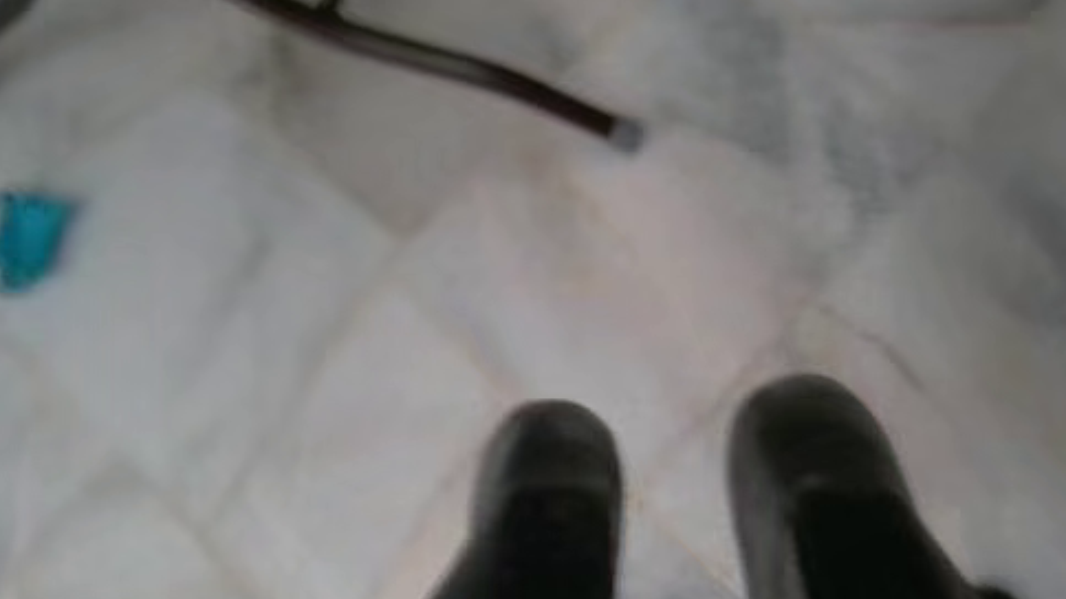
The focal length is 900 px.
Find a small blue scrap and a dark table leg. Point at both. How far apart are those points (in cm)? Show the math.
Small blue scrap: pixel (25, 236), depth ≈ 78.8 cm
Dark table leg: pixel (344, 36), depth ≈ 58.7 cm
Offset across the image ≈ 35.6 cm
Depth offset = 78.8 - 58.7 = 20.1 cm
Total distance = sqrt(offset across the image^2 + depth offset^2) = sqrt(35.6^2 + 20.1^2) = 40.9 cm
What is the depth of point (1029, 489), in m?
0.595
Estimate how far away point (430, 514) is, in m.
0.663
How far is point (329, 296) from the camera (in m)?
0.706
